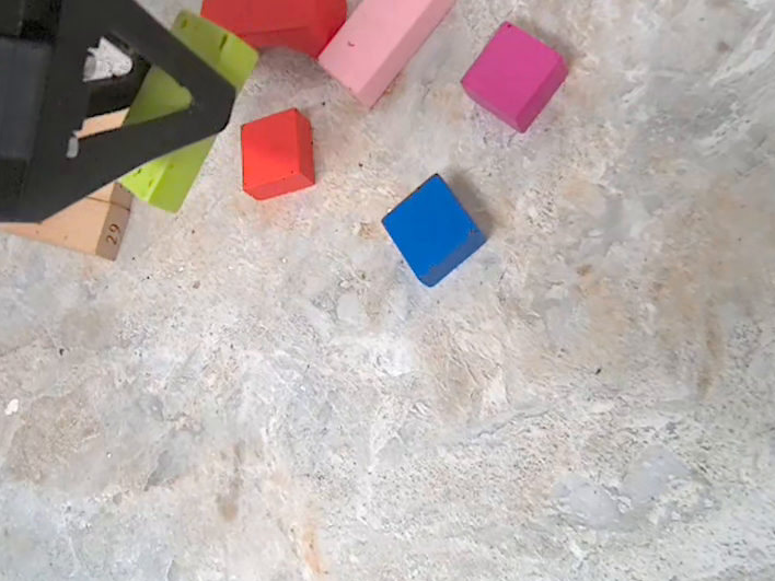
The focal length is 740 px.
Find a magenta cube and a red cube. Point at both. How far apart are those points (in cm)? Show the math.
Magenta cube: pixel (519, 71), depth ≈ 29.2 cm
Red cube: pixel (270, 139), depth ≈ 33.1 cm
Gap across the image ≈ 10.6 cm
Depth gap = 33.1 − 29.2 = 3.9 cm
Straight-line distance = √(gap across the image² + depth gap²) = √(10.6² + 3.9²) = 11.3 cm
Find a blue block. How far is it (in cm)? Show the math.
Pixel: (431, 231)
Edge pixels: (406, 199), (459, 263)
Span in pixels = √((459 − 406)² + (263 − 199)²) = 83 px
True span ≈ 3.2 cm
Depth = focal length × true span ÷ span in pixels = 740 × 3.2 ÷ 83 = 28.5 cm
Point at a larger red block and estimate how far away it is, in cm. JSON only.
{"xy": [286, 7], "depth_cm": 32.7}
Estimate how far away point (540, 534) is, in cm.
26.3
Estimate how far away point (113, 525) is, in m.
0.332
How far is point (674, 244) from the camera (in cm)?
26.8
